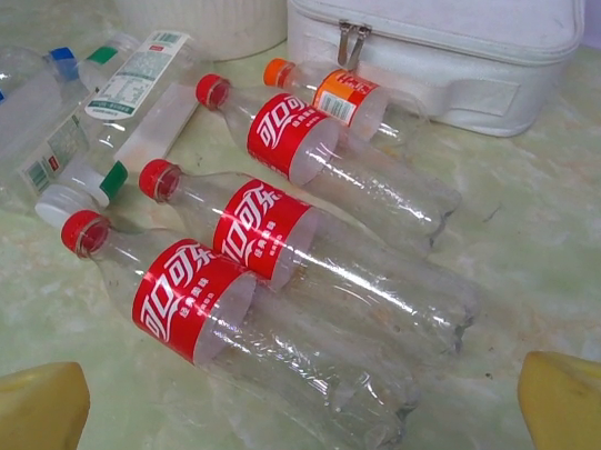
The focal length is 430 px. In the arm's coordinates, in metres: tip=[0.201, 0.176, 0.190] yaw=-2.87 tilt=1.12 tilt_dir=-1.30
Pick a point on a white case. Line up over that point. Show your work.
White case: pixel (477, 22)
Spot straight below the gripper: below the picture
Error right in the picture ≈ 0.153 m
Error up in the picture ≈ 0.314 m
Picture right, in the arm's axes = (cos(yaw), sin(yaw)) = (cos(-2.87), sin(-2.87)) = (-0.963, -0.268)
Picture up, in the arm's axes = (-sin(yaw), cos(yaw)) = (0.268, -0.963)
Move = error right * picture right + error up * picture up = 0.153 * (-0.963, -0.268) + 0.314 * (0.268, -0.963) = (-0.063, -0.343) m
Target = tip + move = (0.201, 0.176) + (-0.063, -0.343) = (0.138, -0.167) m
Distance to move = sqrt((-0.063)^2 + (-0.343)^2) = 0.349 m
Lined up before moving (within 0.02 m)? 0.349 >= 0.02, so no
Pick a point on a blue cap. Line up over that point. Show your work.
Blue cap: pixel (62, 56)
Spot straight below the gripper: below the picture
Error right in the picture ≈ -0.218 m
Error up in the picture ≈ 0.341 m
Picture right, in the arm's axes = (cos(yaw), sin(yaw)) = (cos(-2.87), sin(-2.87)) = (-0.963, -0.268)
Picture up, in the arm's axes = (-sin(yaw), cos(yaw)) = (0.268, -0.963)
Move = error right * picture right + error up * picture up = -0.218 * (-0.963, -0.268) + 0.341 * (0.268, -0.963) = (0.301, -0.270) m
Target = tip + move = (0.201, 0.176) + (0.301, -0.270) = (0.502, -0.094) m
Distance to move = sqrt(0.301^2 + (-0.270)^2) = 0.404 m
Lined up before moving (within 0.02 m)? 0.404 >= 0.02, so no
